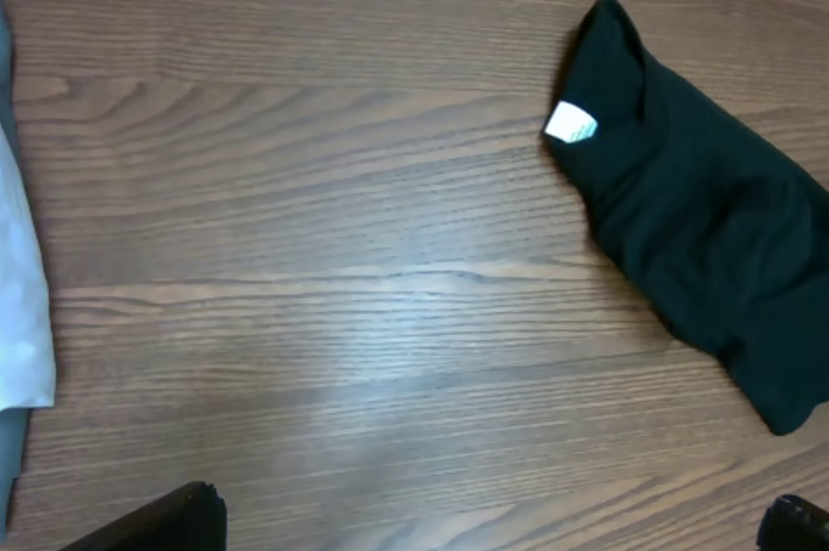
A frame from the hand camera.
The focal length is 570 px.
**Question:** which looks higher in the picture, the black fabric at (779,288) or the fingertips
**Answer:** the black fabric at (779,288)

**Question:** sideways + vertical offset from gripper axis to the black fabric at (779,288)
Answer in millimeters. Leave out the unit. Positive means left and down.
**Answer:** -228, 108

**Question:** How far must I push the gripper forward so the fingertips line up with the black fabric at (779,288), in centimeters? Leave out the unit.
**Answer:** 34.8

